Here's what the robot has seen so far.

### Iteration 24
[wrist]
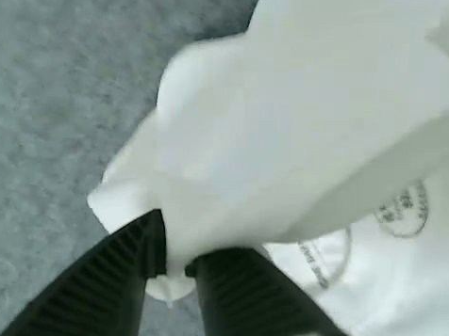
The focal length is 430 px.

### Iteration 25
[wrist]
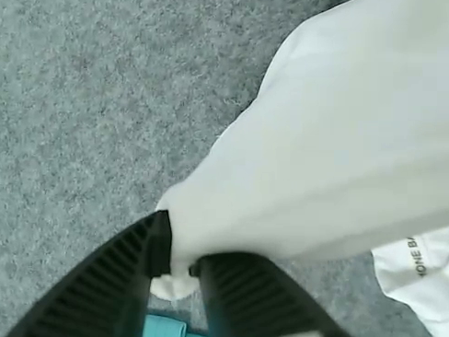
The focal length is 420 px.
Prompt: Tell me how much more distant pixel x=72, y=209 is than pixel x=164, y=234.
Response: 116mm

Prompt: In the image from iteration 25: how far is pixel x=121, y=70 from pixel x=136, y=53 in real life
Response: 13mm

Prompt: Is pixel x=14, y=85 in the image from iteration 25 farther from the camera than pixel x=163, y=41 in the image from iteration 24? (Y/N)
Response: Y

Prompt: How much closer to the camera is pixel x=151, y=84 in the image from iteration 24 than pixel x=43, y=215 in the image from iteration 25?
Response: 37mm

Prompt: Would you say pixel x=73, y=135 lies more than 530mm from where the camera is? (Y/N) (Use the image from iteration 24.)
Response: N

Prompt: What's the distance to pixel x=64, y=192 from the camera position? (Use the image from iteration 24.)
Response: 229mm

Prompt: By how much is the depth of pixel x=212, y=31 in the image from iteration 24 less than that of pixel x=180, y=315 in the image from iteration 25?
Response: 33mm

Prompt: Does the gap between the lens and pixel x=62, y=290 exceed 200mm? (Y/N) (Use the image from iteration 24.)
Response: N

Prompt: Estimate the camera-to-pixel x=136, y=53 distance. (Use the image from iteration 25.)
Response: 218mm

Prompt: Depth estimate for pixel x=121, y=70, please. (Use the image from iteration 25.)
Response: 221mm

